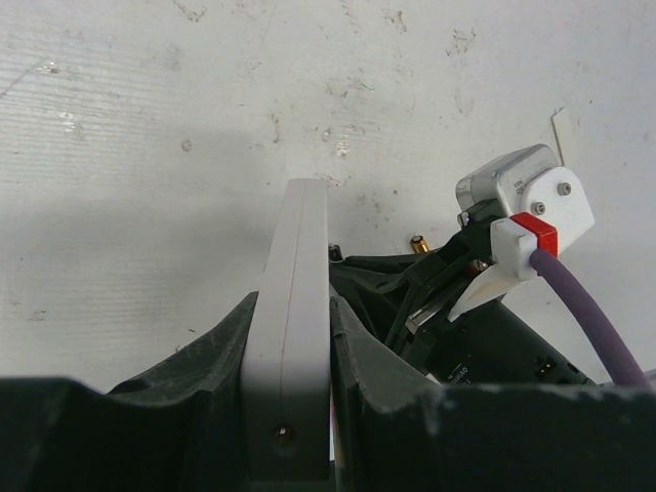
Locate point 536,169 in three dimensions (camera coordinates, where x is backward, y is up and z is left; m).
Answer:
(-0.180, 0.031, -0.083)

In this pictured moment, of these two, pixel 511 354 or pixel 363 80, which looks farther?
pixel 363 80

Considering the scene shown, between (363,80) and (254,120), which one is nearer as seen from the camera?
(254,120)

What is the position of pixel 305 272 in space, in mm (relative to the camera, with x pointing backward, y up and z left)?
(-130, -8, 6)

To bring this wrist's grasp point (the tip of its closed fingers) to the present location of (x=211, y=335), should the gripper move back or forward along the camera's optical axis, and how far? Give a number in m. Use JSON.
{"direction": "back", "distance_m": 0.047}

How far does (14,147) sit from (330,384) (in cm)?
21.8

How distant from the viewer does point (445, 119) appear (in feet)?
1.226

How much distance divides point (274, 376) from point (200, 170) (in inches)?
8.11

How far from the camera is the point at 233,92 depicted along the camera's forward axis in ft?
0.907

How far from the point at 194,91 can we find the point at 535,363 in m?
0.240

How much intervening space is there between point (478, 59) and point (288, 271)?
1.094 feet

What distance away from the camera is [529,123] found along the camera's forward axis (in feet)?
1.416

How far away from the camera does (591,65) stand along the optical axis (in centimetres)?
47.1

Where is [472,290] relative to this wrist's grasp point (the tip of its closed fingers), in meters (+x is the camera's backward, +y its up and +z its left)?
(-0.051, -0.001, -0.074)

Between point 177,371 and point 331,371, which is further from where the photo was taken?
point 331,371

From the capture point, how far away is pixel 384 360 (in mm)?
90

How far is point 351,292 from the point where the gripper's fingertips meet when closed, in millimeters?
143

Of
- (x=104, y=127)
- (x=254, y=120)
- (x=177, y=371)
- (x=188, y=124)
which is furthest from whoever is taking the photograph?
(x=254, y=120)

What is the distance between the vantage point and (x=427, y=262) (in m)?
0.223

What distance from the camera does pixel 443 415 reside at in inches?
1.30

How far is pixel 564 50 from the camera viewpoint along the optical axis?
44.4 centimetres

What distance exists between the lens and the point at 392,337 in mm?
239

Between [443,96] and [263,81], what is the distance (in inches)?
6.32

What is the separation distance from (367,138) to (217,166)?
11.8 centimetres

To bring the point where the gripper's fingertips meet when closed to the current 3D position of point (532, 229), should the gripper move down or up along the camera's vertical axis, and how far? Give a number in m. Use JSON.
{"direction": "up", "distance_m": 0.025}

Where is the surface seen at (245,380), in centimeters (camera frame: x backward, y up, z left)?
(-9.2, -2.8, 1.7)

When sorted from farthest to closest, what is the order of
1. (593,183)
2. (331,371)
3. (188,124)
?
(593,183) > (188,124) > (331,371)
